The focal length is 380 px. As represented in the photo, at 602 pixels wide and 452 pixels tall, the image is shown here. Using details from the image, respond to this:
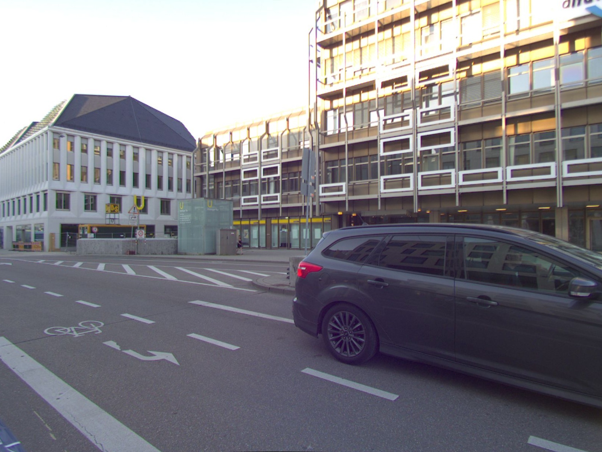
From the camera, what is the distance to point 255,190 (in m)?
38.8

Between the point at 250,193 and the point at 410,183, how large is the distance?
17540 mm

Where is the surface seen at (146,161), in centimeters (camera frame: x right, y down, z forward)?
(-2026, -818, 4810)

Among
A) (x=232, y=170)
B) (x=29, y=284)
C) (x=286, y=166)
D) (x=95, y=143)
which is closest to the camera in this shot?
(x=29, y=284)

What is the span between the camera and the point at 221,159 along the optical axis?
4105 centimetres

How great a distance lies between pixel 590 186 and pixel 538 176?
253 centimetres

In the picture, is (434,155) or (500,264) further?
(434,155)

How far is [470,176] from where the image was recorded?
24.0m

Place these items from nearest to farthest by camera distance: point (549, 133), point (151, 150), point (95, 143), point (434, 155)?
point (549, 133), point (434, 155), point (95, 143), point (151, 150)

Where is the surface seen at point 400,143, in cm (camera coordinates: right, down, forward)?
(686, -558, 2660)

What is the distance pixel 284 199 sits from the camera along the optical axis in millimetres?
35253

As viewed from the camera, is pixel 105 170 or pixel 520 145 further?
pixel 105 170

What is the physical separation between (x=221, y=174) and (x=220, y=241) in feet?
50.7

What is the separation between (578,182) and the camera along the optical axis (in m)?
20.1

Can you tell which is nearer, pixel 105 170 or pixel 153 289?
pixel 153 289

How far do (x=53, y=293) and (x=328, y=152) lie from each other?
23.8 m

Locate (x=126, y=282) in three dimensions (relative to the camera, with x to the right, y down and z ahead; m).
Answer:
(-4.96, 1.56, 10.42)

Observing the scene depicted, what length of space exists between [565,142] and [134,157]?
155 ft

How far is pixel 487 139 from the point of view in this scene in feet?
77.5

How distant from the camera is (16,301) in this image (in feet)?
25.2

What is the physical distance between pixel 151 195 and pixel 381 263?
4914 cm

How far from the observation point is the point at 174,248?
95.2ft

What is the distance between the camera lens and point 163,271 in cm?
1410
